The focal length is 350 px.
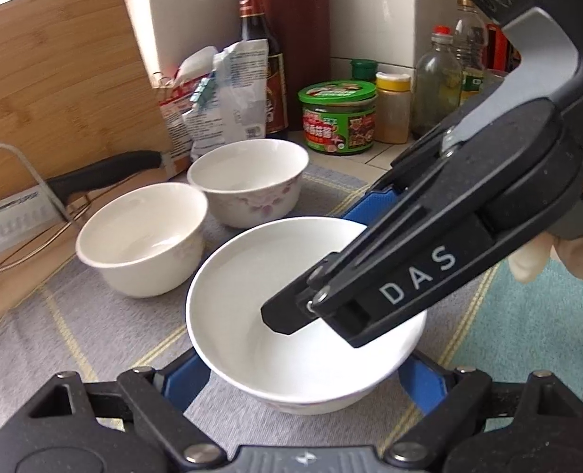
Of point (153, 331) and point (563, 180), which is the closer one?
point (563, 180)

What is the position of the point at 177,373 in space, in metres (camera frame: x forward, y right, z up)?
(0.113, -0.041, -0.047)

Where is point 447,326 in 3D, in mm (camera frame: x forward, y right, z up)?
(219, 107, -61)

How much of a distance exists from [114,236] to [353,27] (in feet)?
1.48

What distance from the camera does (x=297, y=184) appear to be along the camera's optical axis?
0.989ft

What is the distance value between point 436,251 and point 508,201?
0.82 inches

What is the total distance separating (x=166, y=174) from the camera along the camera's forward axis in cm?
42.3

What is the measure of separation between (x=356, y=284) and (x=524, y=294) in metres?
0.22

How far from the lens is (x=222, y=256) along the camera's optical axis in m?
0.18

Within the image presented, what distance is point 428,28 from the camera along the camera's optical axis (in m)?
0.42

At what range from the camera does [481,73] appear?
1.495ft

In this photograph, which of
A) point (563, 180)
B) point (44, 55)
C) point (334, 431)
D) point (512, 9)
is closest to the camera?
point (563, 180)

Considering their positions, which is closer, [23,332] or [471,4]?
[23,332]

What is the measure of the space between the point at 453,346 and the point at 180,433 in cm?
19.5

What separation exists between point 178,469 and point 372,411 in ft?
0.49

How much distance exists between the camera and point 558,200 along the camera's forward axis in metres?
0.06

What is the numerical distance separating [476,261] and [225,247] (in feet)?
0.43

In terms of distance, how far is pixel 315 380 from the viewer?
0.16 meters

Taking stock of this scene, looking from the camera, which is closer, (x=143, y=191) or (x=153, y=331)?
(x=153, y=331)

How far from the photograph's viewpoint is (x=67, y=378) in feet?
0.27

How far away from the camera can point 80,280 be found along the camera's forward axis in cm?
28.6

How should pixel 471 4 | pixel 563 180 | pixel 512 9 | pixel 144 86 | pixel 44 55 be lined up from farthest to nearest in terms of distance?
pixel 471 4 > pixel 144 86 > pixel 44 55 > pixel 512 9 > pixel 563 180

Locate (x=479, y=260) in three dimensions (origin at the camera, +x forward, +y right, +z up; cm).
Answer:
(7.2, 4.3, -0.5)
